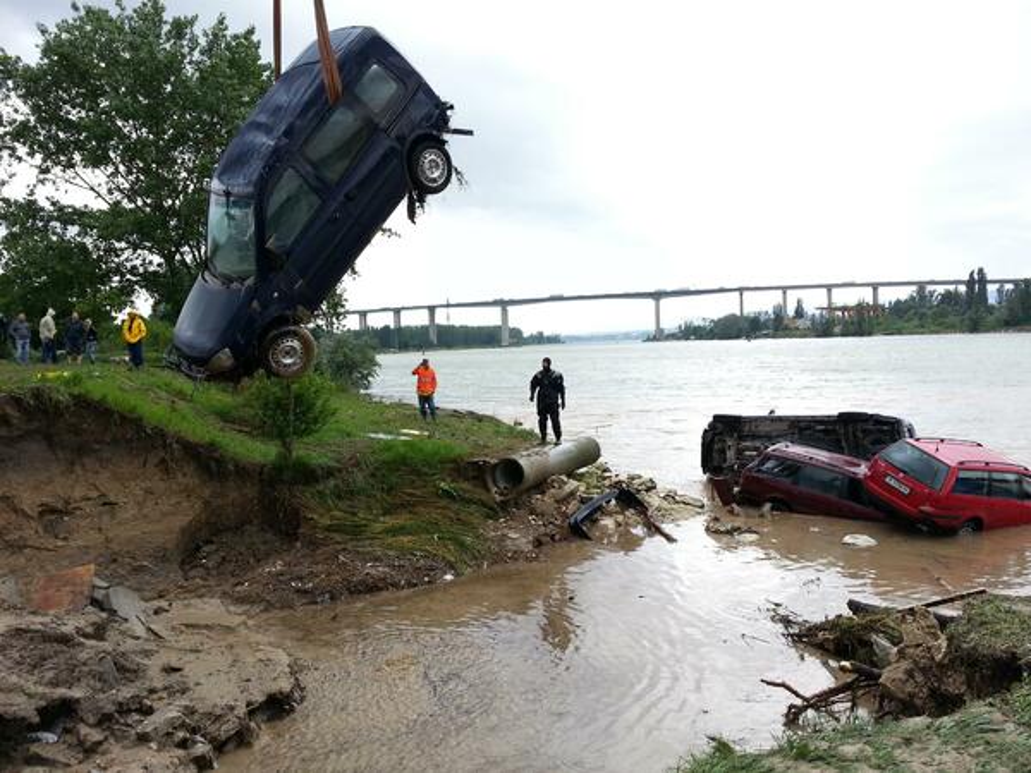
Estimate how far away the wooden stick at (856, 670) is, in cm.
720.3
